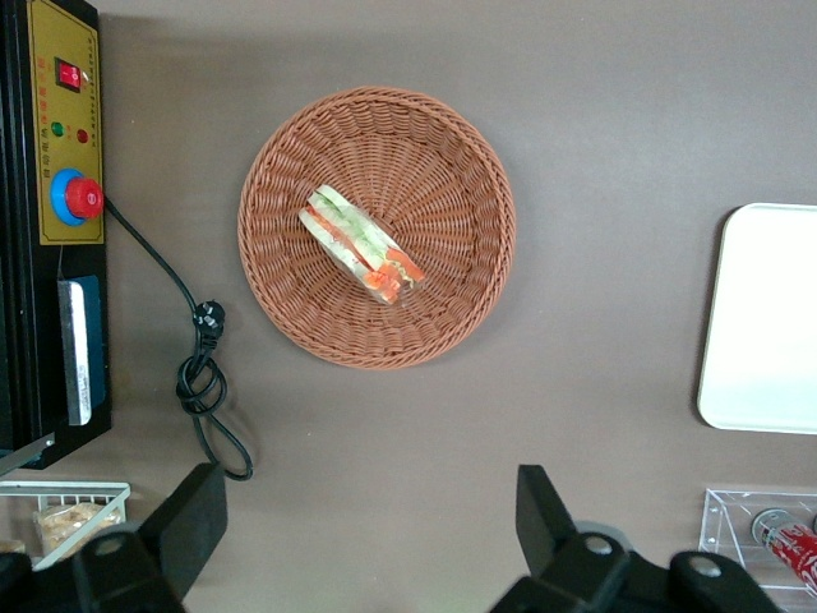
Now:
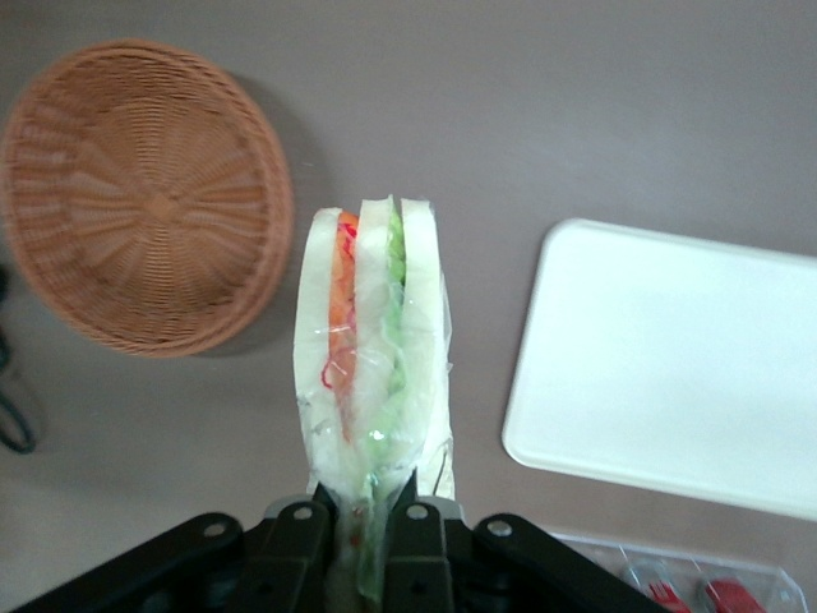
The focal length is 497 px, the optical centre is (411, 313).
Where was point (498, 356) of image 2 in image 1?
[687, 334]
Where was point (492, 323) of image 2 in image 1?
[679, 304]
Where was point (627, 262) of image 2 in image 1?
[799, 235]
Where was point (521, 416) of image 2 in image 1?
[713, 386]
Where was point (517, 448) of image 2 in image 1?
[711, 416]
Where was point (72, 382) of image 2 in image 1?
[286, 406]
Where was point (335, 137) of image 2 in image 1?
[529, 154]
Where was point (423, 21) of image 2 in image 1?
[602, 46]
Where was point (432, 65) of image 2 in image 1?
[612, 83]
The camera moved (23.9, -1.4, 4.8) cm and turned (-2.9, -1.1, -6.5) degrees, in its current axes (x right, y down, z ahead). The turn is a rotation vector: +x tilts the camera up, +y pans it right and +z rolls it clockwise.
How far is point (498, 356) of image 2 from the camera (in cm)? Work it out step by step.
In image 1: (687, 334)
Lens distortion: small
Corrected for the turn = (687, 334) rotated by (2.9, 1.1, 6.5) degrees = (696, 341)
Disparity in x = 696 - 498 = 198 px
Pixels from centre = 696 - 411 = 285 px
Depth = (focal length * move right - pixels from centre * move ahead) / disparity = (497 * 23.9 - 285 * 4.8) / 198 = (11878.3 - 1368) / 198 = 10510.3 / 198 = 53.1 cm
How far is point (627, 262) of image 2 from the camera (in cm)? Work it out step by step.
In image 1: (799, 235)
Lens distortion: small
Corrected for the turn = (799, 235) rotated by (2.9, 1.1, 6.5) degrees = (825, 254)
Disparity in x = 825 - 627 = 198 px
Pixels from centre = 825 - 411 = 414 px
Depth = (focal length * move right - pixels from centre * move ahead) / disparity = (497 * 23.9 - 414 * 4.8) / 198 = (11878.3 - 1987.2) / 198 = 9891.1 / 198 = 50.0 cm
